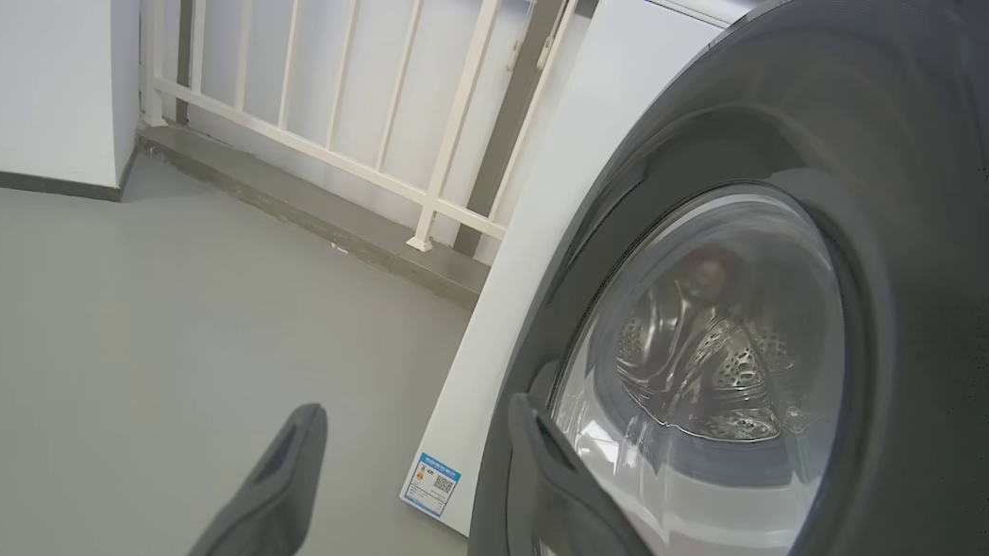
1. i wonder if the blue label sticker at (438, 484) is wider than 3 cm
yes
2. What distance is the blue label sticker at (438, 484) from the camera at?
approximately 63.4 cm
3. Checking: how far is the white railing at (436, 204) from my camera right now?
approximately 123.3 cm
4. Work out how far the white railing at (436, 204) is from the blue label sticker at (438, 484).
approximately 81.1 cm
